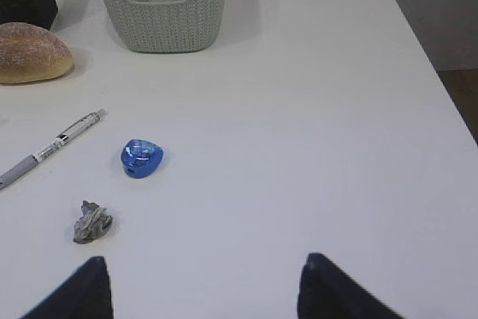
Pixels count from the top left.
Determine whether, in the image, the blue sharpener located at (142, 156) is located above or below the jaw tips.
In the image, the blue sharpener located at (142, 156) is above the jaw tips.

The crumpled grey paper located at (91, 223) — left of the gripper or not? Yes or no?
Yes

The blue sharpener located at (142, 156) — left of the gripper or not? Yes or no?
Yes

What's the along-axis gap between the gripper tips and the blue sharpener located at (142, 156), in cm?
29 cm from the fingertips.

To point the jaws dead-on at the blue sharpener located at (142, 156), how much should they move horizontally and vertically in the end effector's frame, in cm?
Move the gripper 5 cm left and 8 cm down.

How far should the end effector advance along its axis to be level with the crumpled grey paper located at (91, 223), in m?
Around 0.22 m forward.

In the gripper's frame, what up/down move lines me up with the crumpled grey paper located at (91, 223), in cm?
Move the gripper 12 cm down.

